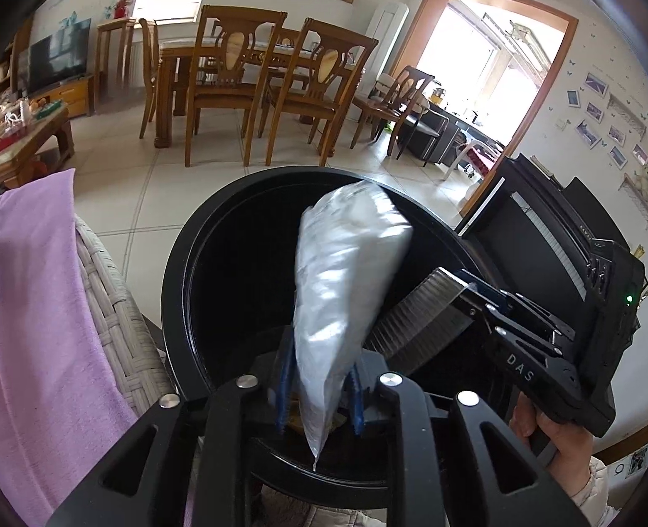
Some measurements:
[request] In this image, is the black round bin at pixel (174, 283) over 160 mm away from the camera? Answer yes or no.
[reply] No.
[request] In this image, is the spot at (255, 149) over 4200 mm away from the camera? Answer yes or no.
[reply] No.
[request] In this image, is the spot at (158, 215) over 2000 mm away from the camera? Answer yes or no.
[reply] No.
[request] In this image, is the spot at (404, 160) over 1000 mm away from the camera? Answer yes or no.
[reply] Yes.
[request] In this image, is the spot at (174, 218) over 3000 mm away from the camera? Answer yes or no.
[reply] No.
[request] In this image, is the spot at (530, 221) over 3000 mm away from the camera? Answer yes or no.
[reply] No.
